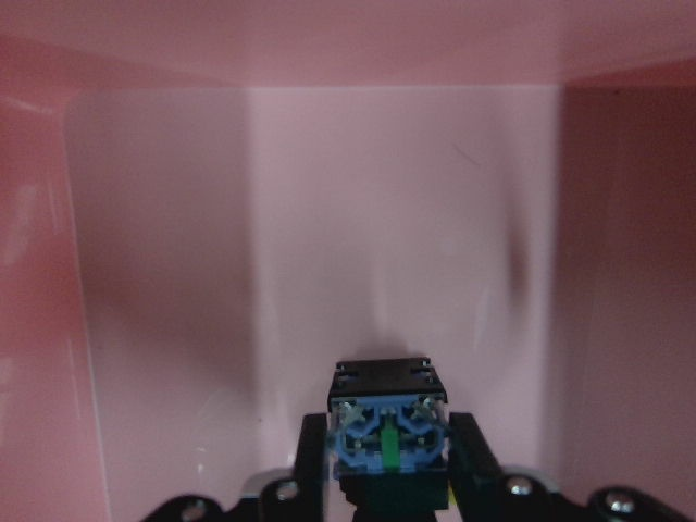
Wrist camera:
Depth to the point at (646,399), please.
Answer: I'd say 172 mm.
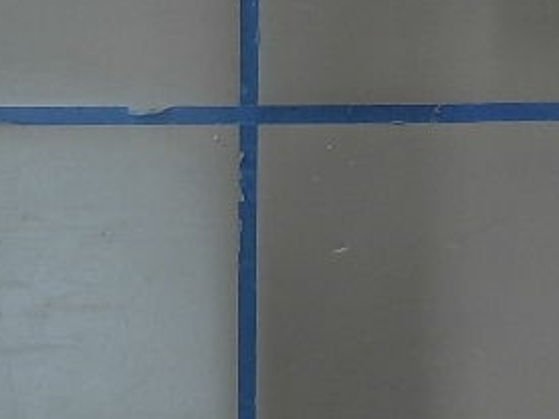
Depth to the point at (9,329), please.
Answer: I'd say 505 mm.
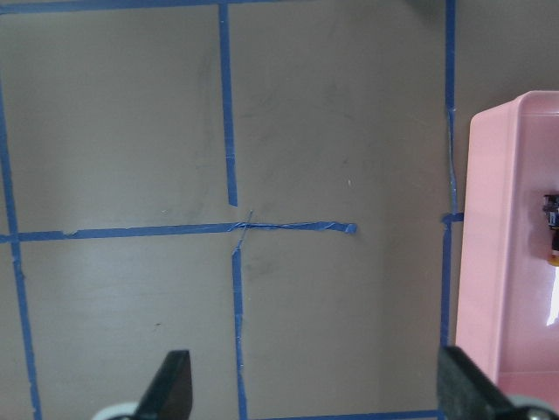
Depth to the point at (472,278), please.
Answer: I'd say 420 mm.
